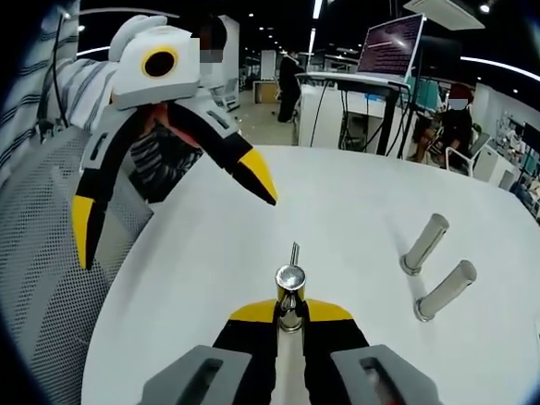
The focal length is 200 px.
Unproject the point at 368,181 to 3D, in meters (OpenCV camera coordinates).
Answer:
(0.157, -0.035, 0.286)

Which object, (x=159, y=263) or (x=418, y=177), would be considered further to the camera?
(x=418, y=177)

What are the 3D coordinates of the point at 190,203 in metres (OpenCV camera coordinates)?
(-0.104, 0.001, 0.244)

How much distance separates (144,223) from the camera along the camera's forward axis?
218 mm

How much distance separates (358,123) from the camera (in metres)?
1.99

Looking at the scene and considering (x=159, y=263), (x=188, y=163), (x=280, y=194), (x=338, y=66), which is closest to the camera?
(x=159, y=263)

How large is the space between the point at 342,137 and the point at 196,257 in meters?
2.01

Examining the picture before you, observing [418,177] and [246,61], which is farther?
[246,61]

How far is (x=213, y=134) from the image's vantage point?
15.4 cm

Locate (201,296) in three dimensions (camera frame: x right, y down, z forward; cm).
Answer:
(-5.8, 7.6, 14.1)

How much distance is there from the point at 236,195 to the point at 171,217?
8.9 centimetres

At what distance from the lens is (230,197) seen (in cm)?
25.2

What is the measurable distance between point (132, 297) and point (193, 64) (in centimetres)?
20.6

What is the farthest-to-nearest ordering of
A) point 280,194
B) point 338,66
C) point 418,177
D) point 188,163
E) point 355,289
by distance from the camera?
1. point 338,66
2. point 188,163
3. point 418,177
4. point 280,194
5. point 355,289

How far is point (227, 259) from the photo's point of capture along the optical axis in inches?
6.84

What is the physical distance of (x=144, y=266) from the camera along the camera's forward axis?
0.530 ft

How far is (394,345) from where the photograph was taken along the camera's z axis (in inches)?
3.80

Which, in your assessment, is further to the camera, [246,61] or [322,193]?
[246,61]

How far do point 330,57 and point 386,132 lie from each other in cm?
525.4

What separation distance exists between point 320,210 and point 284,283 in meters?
0.16

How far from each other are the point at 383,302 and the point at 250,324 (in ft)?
0.40

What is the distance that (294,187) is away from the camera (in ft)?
0.89

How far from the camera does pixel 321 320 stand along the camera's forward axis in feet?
0.25
